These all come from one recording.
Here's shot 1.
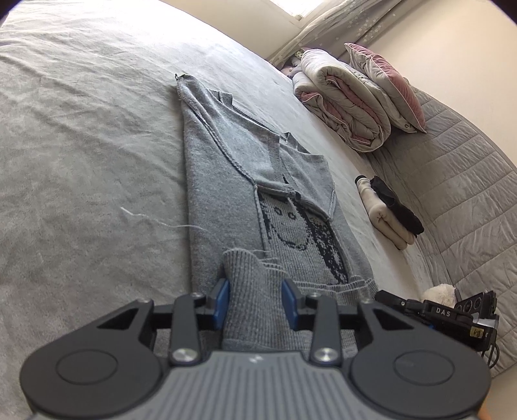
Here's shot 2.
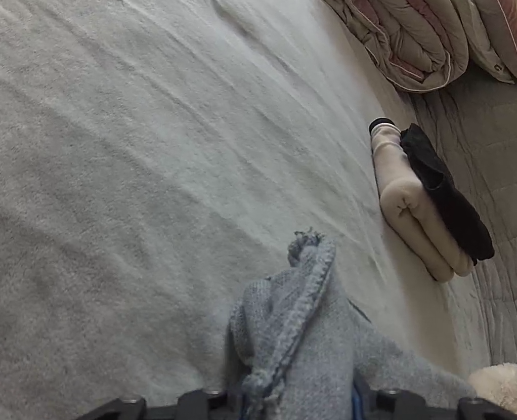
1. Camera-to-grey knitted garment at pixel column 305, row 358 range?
12.2cm
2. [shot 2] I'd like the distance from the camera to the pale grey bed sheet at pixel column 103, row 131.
16.0cm
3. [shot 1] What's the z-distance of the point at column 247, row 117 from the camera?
40.6cm
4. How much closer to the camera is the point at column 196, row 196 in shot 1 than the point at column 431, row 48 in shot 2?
67.7cm
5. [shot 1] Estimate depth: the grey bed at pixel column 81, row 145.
14.7cm
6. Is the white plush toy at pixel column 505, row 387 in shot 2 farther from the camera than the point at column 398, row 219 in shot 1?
no
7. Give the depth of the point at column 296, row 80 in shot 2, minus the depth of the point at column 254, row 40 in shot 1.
-143.4cm
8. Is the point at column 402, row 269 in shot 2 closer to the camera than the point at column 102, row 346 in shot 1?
no
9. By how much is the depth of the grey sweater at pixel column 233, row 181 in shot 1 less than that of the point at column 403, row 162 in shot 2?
20.1cm
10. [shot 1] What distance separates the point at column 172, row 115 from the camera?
25.4cm
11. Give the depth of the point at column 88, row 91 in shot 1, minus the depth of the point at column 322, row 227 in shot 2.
-10.9cm
